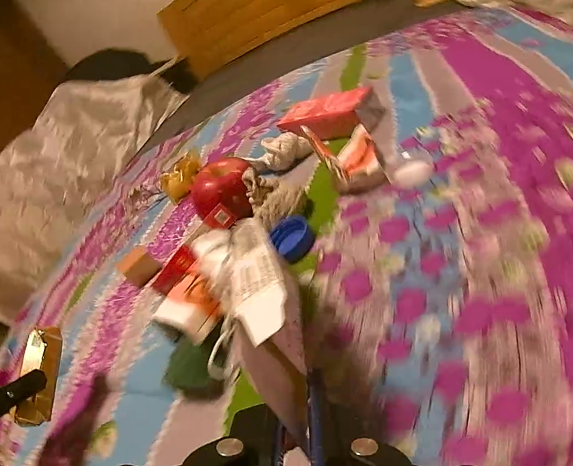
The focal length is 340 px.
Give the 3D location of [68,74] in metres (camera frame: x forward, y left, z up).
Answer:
(1.740, 1.404, 1.104)

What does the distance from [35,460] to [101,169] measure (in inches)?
57.42

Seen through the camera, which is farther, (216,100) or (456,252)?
(216,100)

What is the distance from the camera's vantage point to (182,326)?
0.704 feet

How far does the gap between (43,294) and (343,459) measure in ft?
2.948

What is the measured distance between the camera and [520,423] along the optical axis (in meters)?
0.097

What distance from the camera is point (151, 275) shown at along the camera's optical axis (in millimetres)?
369

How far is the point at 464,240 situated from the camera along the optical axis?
18.3 cm

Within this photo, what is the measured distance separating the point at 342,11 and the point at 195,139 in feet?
3.361

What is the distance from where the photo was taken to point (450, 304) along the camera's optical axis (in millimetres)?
159

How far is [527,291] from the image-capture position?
137mm

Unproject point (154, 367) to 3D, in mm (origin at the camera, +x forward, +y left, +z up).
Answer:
(254, 112, -108)

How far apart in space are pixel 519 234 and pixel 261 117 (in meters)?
0.545

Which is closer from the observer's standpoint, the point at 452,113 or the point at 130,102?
the point at 452,113

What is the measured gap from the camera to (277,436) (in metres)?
0.078

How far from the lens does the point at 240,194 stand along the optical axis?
33.8 cm

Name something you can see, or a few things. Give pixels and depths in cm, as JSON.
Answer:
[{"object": "blue cap", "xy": [290, 239], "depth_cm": 25.3}]

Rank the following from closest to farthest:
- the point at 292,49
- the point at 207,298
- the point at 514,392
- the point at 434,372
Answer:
the point at 514,392
the point at 434,372
the point at 207,298
the point at 292,49
